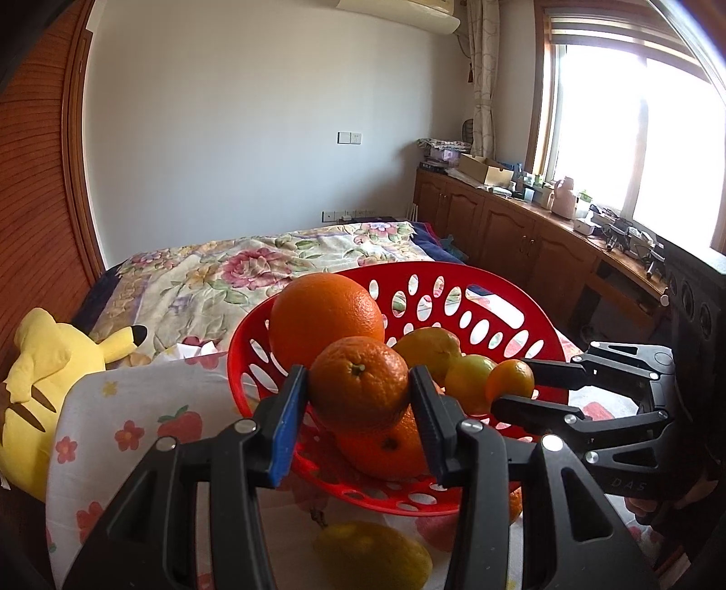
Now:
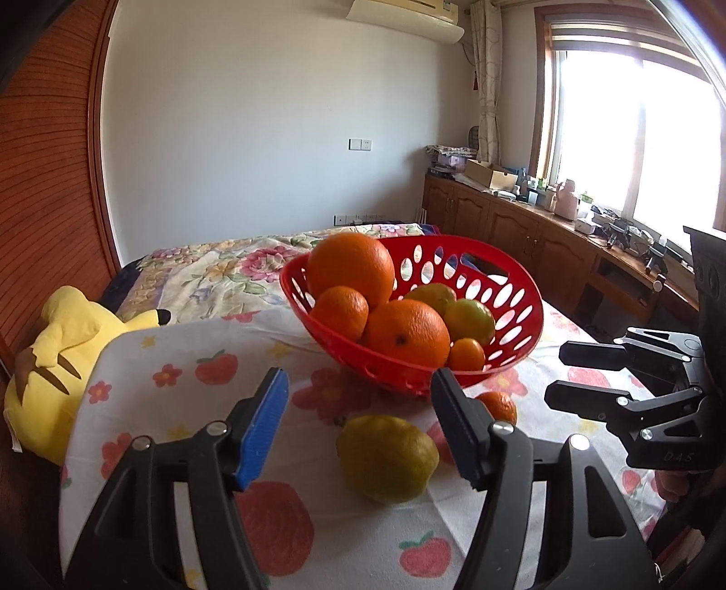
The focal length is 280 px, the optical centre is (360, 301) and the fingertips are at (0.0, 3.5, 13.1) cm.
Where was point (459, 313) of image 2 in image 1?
[465, 377]
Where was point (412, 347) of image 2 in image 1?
[406, 453]
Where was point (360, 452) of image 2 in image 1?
[343, 571]
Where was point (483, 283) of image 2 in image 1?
[492, 323]
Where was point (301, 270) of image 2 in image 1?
[264, 323]
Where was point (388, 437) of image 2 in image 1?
[374, 559]
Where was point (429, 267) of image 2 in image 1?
[427, 301]
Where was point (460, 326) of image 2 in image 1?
[464, 392]
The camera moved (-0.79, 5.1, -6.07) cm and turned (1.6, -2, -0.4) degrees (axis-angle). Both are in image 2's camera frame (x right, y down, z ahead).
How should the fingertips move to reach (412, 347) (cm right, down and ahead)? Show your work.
Same point in image 1: (406, 453)
Lens distortion: too large to triangulate
Depth ≈ 19.0 cm
Right of the camera = (x − centre x) × depth ÷ focal length = (412 − 360) × 19.0 ÷ 280 = 3.5 cm
Down from the camera = (y − centre y) × depth ÷ focal length = (347 − 301) × 19.0 ÷ 280 = 3.1 cm
Offset = (right, down, depth) − fingertips = (3.5, 3.1, 19.0) − (0.0, 3.5, 13.1) = (3.5, -0.4, 5.9) cm
Between the fingers? no
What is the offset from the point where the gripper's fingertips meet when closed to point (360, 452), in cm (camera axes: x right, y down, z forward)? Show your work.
Same point in image 1: (343, 571)
Lens distortion: too large to triangulate
Depth ≈ 15.0 cm
Right of the camera ≈ 0.0 cm
Down from the camera ≈ 9.0 cm
Offset = (right, down, depth) − fingertips = (0.0, 9.0, 15.0) − (0.0, 3.5, 13.1) = (0.0, 5.5, 1.9) cm
Between the fingers? no
